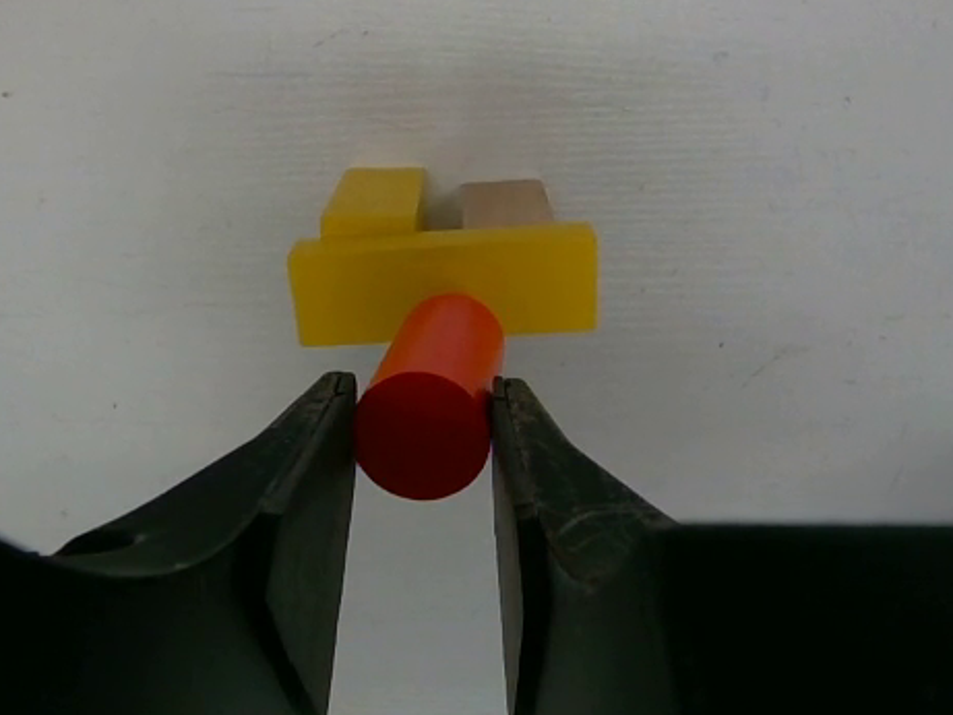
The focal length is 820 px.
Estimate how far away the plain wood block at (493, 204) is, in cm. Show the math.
Actual size ≈ 2.6 cm
Edge pixels: (457, 207), (548, 201)
Apparent size = √((548 - 457)² + (207 - 201)²) = 91 px
Depth = focal length · actual size / apparent size = 820 · 2.6 / 91 = 23.4 cm
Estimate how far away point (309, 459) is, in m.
0.101
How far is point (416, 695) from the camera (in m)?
0.339
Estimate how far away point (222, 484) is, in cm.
9.2
